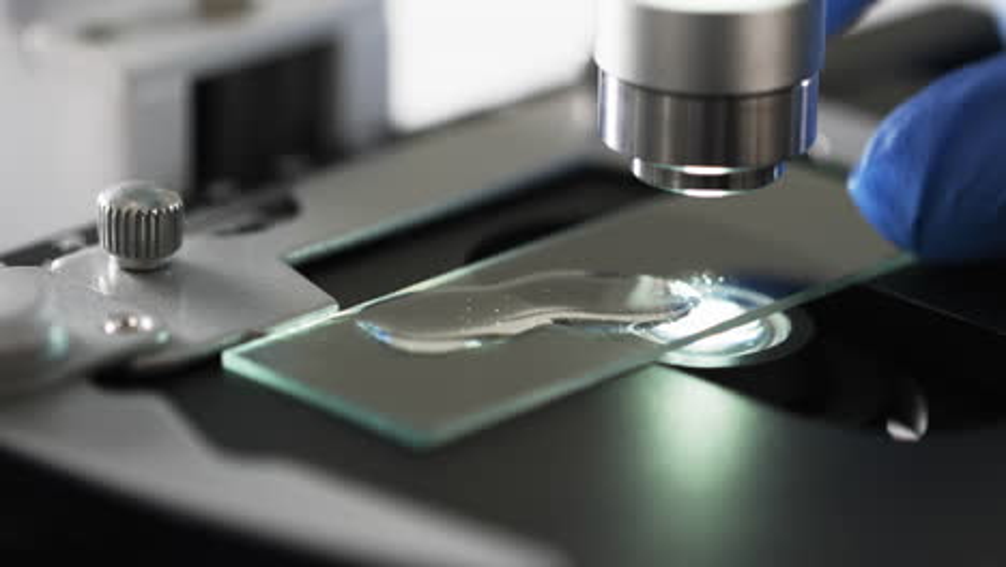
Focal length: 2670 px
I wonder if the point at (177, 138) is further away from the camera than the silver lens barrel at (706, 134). Yes
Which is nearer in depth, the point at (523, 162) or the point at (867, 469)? point at (867, 469)
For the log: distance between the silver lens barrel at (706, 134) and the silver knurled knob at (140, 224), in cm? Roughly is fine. 6
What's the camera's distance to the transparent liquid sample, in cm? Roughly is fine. 28
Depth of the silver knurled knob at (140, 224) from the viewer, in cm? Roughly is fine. 28
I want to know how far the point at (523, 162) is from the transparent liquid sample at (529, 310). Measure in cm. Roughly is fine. 4
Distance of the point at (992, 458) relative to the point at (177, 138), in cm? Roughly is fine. 17
